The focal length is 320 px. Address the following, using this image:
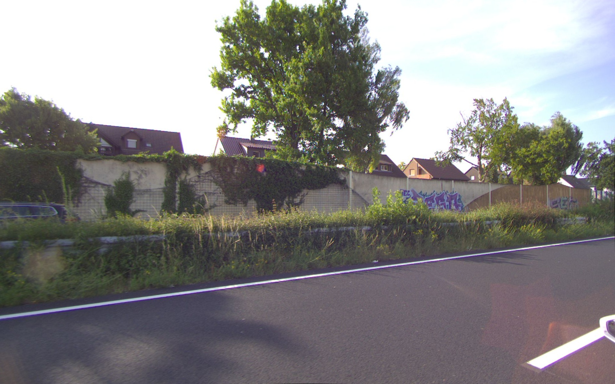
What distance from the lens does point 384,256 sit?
751 cm

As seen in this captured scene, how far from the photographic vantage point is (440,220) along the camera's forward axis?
988 cm

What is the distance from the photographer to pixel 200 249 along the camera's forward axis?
20.3 ft

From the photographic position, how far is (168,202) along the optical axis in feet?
56.6

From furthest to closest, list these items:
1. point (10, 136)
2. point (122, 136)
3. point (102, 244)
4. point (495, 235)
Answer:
point (122, 136), point (10, 136), point (495, 235), point (102, 244)

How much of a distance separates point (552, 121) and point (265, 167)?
159ft

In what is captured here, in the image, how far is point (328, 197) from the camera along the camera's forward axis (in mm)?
22620

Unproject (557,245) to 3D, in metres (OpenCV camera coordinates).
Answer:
(7.75, 1.54, 9.88)

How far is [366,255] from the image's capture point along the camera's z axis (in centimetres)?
754

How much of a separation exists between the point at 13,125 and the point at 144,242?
16377 mm

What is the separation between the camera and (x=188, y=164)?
58.3 ft

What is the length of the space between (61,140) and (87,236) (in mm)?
19342

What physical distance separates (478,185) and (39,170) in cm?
3422

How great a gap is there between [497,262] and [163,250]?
23.7 ft

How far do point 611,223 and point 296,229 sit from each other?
647 inches

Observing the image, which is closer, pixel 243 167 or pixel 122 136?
pixel 243 167

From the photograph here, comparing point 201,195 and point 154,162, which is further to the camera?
point 201,195

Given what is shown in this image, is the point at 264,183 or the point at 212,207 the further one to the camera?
the point at 264,183

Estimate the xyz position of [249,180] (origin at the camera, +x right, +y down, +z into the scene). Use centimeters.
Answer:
(-372, -83, 1951)

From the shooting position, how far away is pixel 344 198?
76.8 ft

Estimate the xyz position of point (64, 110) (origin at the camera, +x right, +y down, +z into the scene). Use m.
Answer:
(-15.37, -5.03, 19.79)

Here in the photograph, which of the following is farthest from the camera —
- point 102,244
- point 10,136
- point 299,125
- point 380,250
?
point 299,125

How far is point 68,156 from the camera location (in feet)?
49.1
